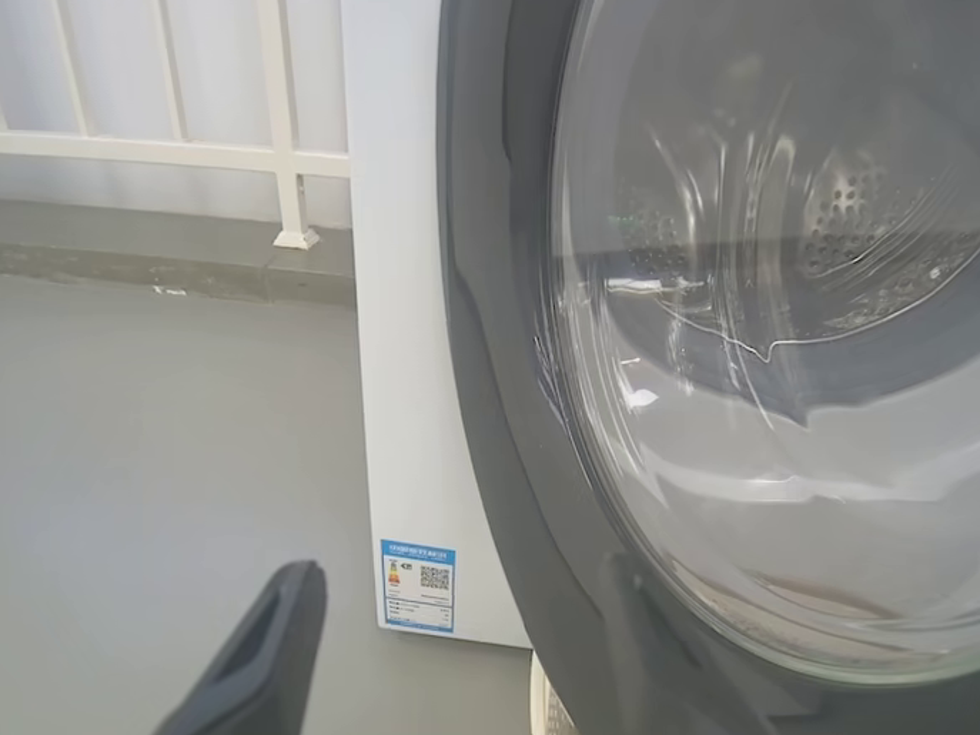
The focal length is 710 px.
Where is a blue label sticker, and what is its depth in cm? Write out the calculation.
Pixel: (420, 584)
Opposite edges: (381, 587), (454, 588)
Span in the image = sqrt((454 - 381)^2 + (588 - 587)^2) = 73 px
Actual span: about 6.5 cm
Depth = focal length * actual span / span in the image = 710 * 6.5 / 73 = 63.2 cm
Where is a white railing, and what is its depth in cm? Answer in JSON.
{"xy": [40, 140], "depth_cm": 124.9}
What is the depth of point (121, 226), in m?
1.348
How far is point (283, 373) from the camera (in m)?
1.091
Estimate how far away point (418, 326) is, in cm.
47.5
